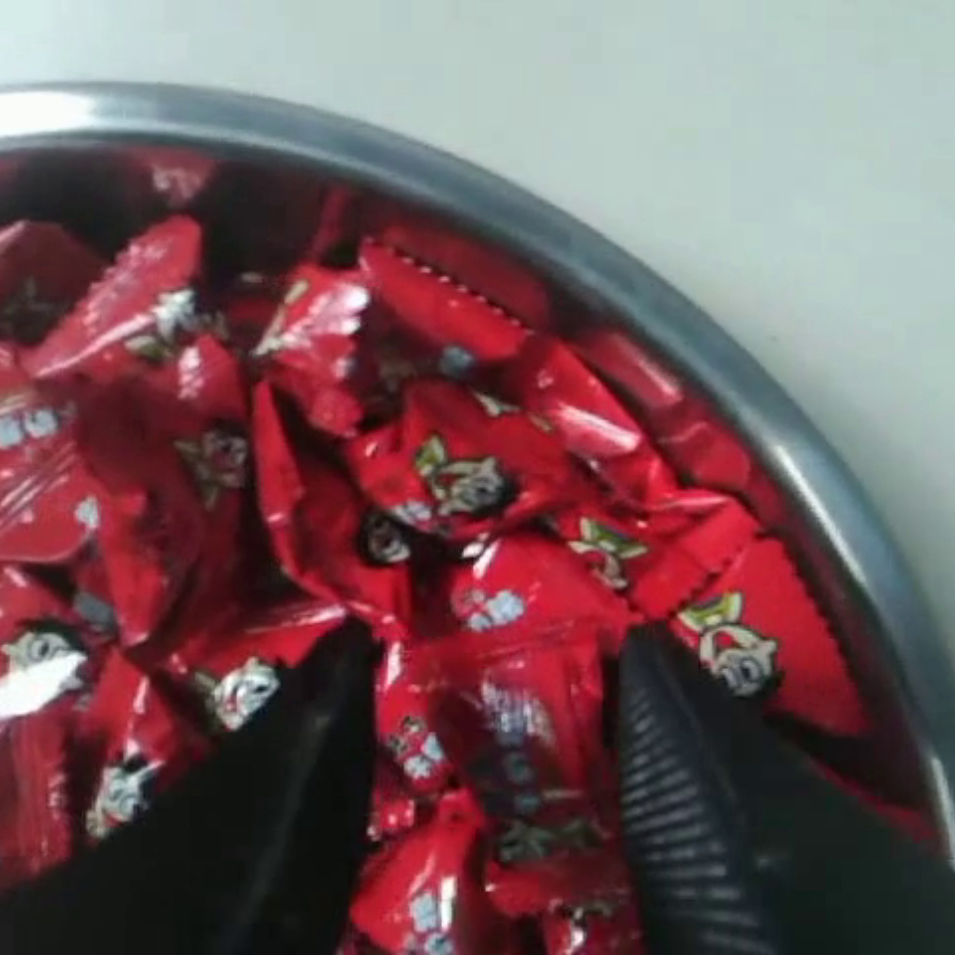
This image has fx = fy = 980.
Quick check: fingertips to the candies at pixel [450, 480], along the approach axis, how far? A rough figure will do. Roughly 0.02 meters.
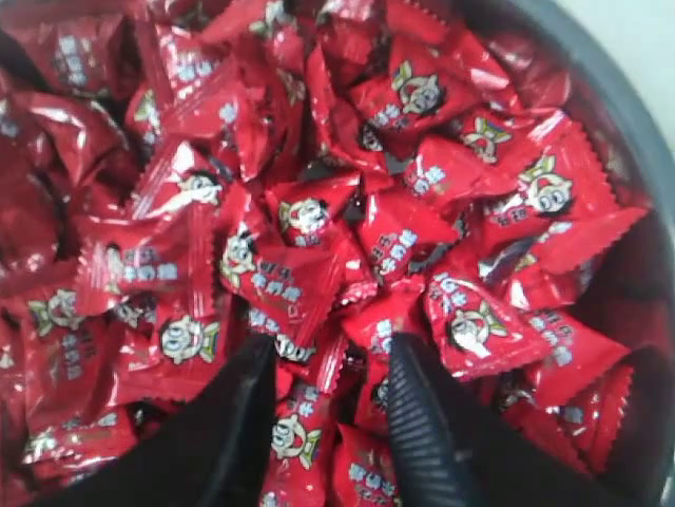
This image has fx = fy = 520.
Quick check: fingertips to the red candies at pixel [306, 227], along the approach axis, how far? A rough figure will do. Roughly 0.04 meters.
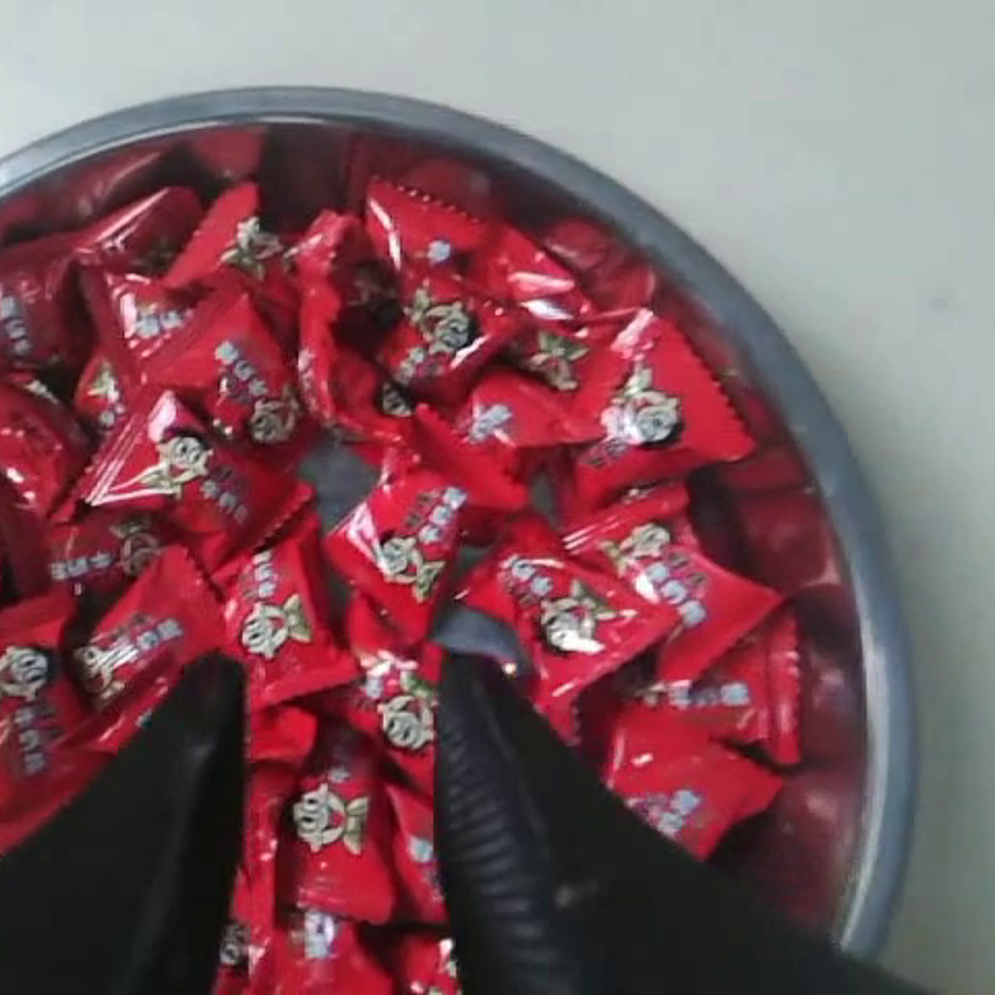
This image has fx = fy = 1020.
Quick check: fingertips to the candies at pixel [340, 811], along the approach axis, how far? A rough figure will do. Roughly 0.06 meters.
